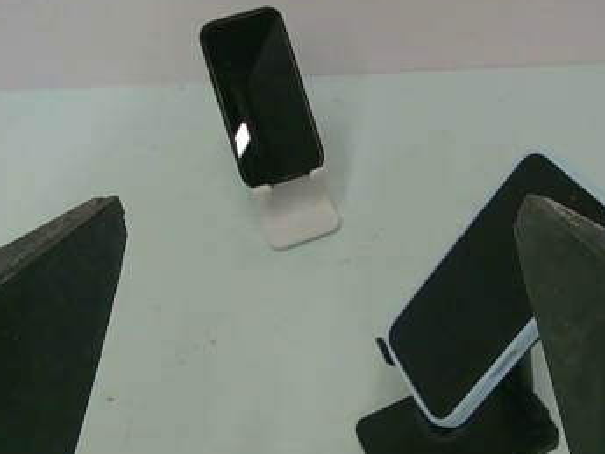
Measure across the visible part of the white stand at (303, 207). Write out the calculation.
True span ≈ 6.4 cm
Endpoints: (263, 220), (330, 200)
Span in pixels = √((330 − 263)² + (220 − 200)²) = 70 px
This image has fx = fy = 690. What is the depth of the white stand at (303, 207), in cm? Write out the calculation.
Depth = focal length × true span ÷ span in pixels = 690 × 6.4 ÷ 70 = 63.1 cm
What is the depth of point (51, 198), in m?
0.73
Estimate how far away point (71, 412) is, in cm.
12.1
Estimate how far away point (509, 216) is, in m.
0.36
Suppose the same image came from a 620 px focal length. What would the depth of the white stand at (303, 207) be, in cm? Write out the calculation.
Depth = focal length × true span ÷ span in pixels = 620 × 6.4 ÷ 70 = 56.7 cm
